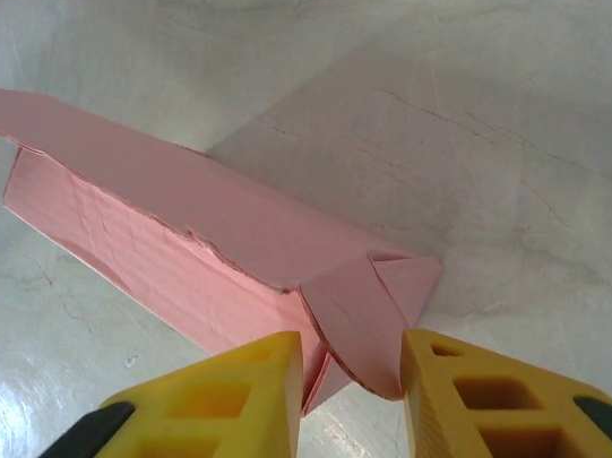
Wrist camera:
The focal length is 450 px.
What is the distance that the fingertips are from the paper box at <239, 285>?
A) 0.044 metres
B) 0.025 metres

A

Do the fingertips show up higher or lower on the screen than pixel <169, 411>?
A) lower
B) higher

B

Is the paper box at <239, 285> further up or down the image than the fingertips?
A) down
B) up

B

